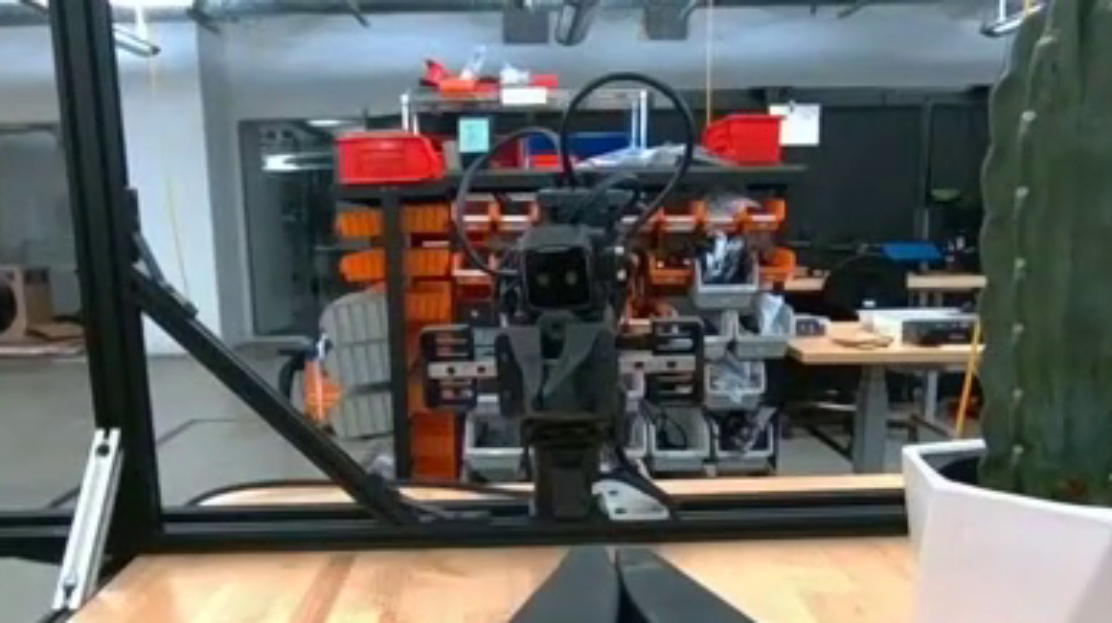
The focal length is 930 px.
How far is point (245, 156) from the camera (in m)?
4.911
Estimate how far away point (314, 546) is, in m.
0.762
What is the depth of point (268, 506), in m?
0.807
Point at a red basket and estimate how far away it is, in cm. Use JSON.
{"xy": [380, 156], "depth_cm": 238.7}
